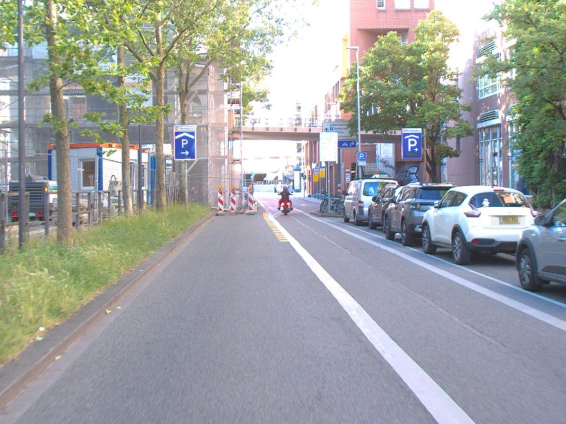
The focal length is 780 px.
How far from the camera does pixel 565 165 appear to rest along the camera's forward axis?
97.5 feet

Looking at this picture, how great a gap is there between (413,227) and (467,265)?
4790 mm

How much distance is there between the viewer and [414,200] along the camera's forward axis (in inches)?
821

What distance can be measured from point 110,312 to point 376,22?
199 ft

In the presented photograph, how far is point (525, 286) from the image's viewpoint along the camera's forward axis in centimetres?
1274

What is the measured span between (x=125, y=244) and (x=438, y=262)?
658cm

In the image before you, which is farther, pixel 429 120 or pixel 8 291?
pixel 429 120

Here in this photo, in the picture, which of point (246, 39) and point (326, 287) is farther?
point (246, 39)

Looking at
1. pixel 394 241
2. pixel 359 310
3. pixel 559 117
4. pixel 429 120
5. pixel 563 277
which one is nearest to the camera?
pixel 359 310

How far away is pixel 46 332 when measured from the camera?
7584 millimetres

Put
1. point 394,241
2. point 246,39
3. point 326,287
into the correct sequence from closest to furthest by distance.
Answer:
point 326,287 → point 394,241 → point 246,39

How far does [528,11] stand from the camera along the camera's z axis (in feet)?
79.0

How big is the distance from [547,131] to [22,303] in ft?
71.2

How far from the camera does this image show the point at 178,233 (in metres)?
23.1

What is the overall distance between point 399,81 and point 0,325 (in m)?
39.4

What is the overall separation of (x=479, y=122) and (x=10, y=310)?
39.8 meters

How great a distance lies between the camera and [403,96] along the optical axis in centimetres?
4172

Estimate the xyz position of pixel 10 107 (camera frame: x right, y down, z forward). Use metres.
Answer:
(-19.09, -6.94, 53.87)

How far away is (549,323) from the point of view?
9207 millimetres

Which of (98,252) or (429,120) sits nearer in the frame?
(98,252)

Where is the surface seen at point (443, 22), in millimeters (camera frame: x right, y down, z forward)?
(8972, -10118, 43743)

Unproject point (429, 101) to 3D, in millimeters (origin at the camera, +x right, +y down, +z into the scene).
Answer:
(7689, -5520, 41044)

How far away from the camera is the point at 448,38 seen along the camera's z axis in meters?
42.9
